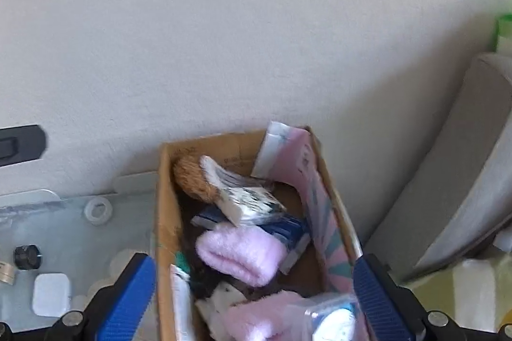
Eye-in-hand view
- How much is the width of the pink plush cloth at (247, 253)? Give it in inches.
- 2.0 inches or so.
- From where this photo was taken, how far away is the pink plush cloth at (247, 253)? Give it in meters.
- Its depth is about 0.265 meters.
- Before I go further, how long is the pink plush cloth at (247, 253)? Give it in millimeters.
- close to 77 millimeters
